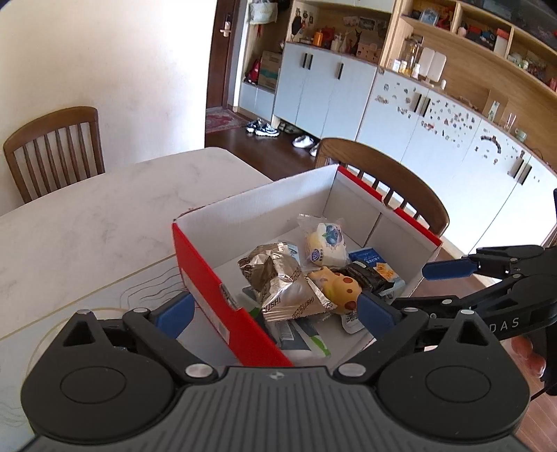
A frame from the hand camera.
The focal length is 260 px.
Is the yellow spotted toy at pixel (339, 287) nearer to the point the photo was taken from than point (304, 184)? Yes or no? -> yes
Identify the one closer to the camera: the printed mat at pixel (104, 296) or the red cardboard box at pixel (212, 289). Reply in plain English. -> The red cardboard box.
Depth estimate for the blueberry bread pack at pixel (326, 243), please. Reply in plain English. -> Its depth is about 36.4cm.
